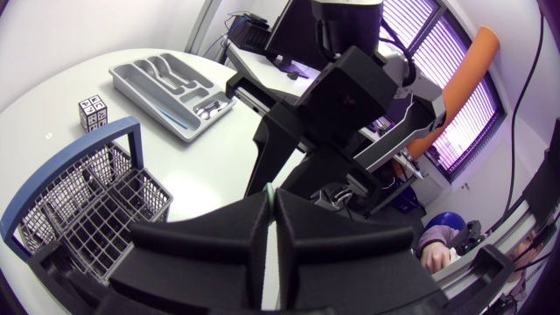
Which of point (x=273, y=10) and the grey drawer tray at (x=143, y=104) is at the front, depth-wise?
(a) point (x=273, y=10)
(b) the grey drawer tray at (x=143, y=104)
b

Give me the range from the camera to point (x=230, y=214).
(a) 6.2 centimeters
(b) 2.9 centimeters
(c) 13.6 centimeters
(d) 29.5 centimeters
a

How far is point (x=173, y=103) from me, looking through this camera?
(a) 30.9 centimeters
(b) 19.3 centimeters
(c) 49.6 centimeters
c

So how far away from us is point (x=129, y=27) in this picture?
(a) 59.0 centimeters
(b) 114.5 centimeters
a

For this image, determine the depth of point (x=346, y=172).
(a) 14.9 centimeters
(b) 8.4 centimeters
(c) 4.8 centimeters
a

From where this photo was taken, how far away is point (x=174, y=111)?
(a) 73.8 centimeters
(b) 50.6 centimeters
b

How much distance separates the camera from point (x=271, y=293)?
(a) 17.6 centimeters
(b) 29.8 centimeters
b

